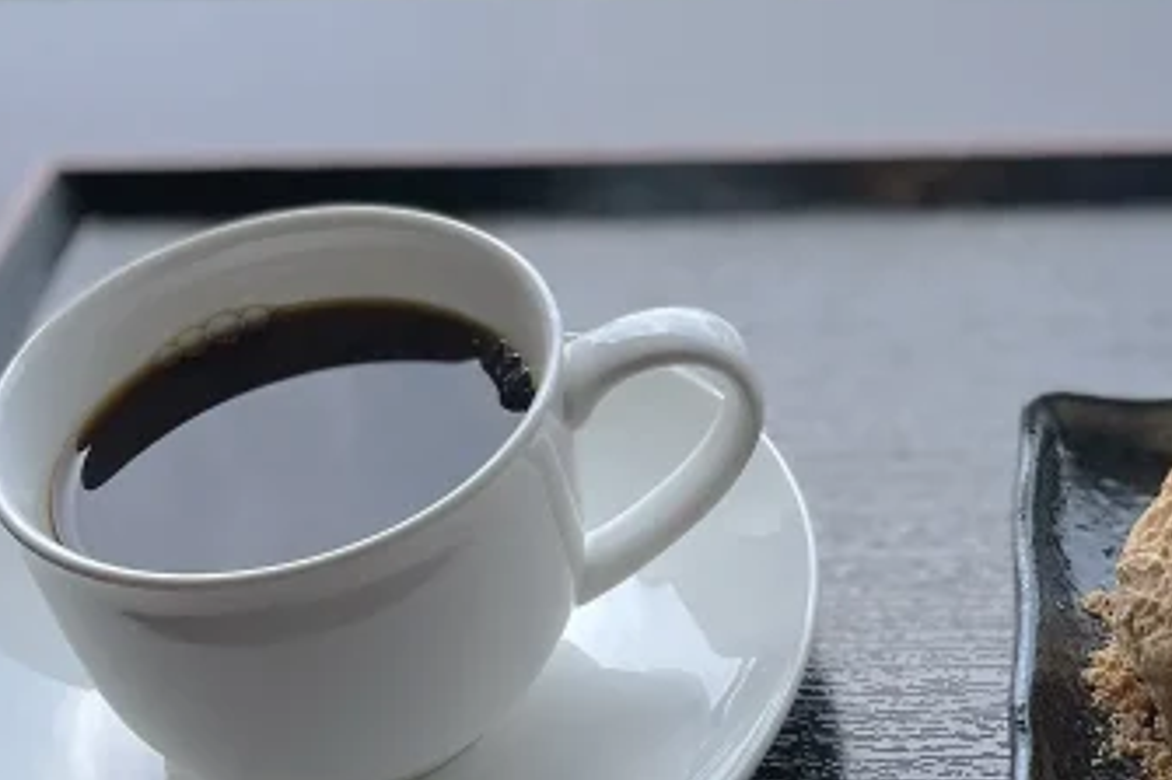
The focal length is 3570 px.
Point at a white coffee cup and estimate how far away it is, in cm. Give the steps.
Pixel: (390, 592)
Opposite edges: (40, 585), (760, 410)
Size in the image = √((760 - 40)² + (585 - 410)²) = 741 px
Real size ≈ 10.2 cm
Depth = focal length × real size / size in the image = 3570 × 10.2 / 741 = 49.1 cm
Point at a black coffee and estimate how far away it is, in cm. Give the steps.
Pixel: (288, 435)
Opposite edges: (54, 508), (523, 362)
Size in the image = √((523 - 54)² + (508 - 362)²) = 491 px
Real size ≈ 7.0 cm
Depth = focal length × real size / size in the image = 3570 × 7.0 / 491 = 50.9 cm
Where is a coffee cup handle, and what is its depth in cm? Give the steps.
Pixel: (701, 463)
Opposite edges: (638, 571), (683, 313)
Size in the image = √((683 - 638)² + (571 - 313)²) = 262 px
Real size ≈ 3.8 cm
Depth = focal length × real size / size in the image = 3570 × 3.8 / 262 = 51.8 cm
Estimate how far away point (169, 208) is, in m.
0.664
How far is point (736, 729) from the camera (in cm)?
51.2
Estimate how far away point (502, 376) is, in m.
0.515
